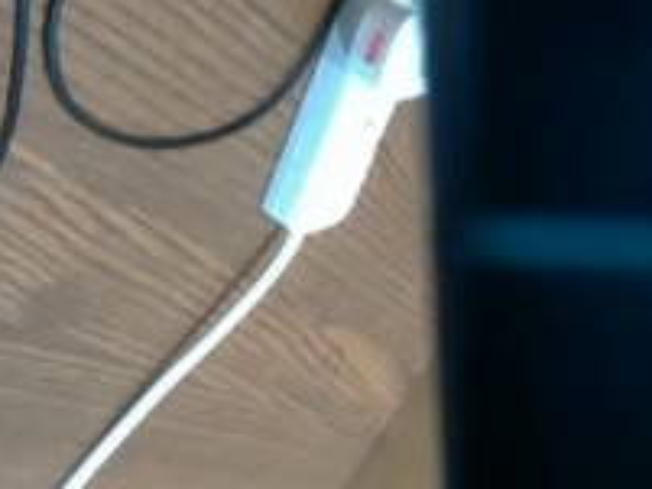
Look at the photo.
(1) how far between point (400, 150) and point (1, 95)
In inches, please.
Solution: 13.0 inches
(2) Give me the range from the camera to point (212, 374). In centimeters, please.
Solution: 68.9 centimeters
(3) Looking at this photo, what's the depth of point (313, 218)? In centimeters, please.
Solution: 62.4 centimeters
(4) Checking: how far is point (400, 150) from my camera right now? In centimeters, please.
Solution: 71.7 centimeters
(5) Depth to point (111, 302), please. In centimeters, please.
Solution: 56.7 centimeters
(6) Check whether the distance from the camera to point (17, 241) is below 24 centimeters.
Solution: no
